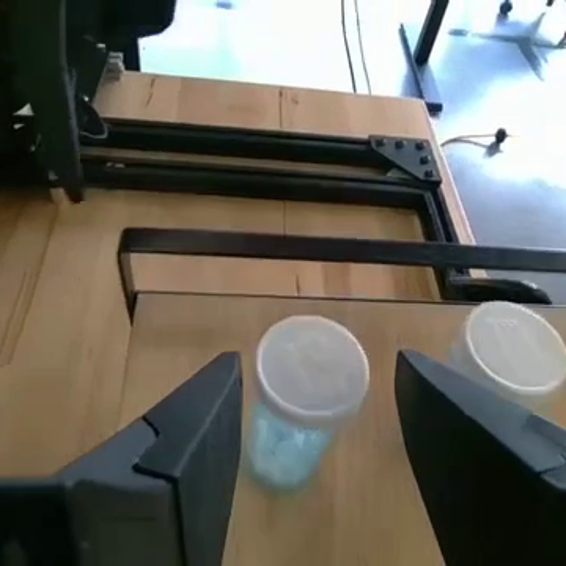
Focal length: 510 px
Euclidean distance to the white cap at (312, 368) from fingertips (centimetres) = 0.6
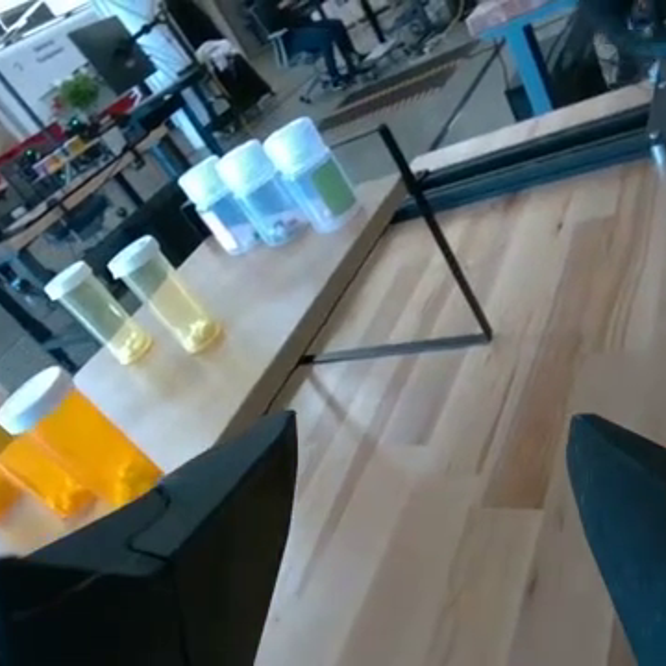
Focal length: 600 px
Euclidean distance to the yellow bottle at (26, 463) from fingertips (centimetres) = 21.5
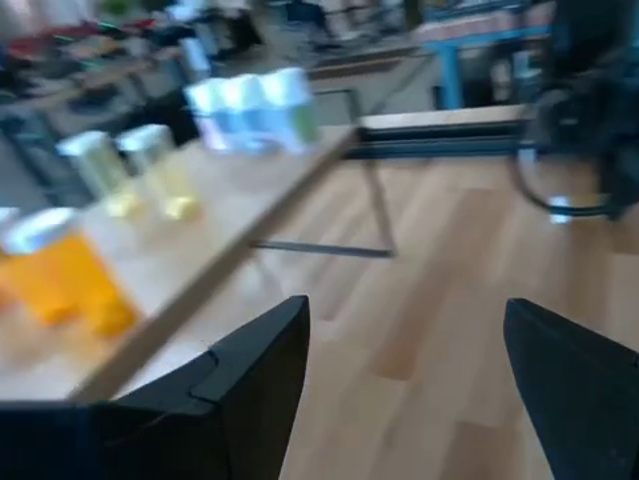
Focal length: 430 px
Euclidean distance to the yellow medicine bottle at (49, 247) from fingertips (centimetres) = 17.0
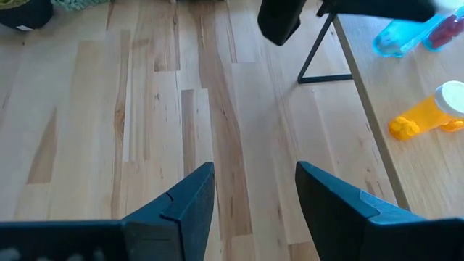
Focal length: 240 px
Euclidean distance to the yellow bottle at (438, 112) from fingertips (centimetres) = 15.7
